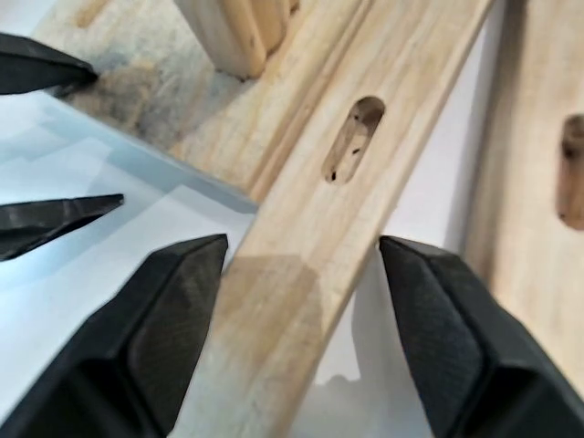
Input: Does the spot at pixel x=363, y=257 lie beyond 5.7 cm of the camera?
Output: yes
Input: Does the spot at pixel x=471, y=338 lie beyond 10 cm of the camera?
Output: no
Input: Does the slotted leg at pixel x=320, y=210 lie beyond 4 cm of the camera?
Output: yes
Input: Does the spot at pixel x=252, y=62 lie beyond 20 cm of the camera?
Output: no
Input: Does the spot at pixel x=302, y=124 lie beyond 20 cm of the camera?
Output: no
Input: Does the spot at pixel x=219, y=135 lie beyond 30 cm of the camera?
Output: no
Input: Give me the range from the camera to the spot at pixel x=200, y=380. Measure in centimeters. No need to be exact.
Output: 9
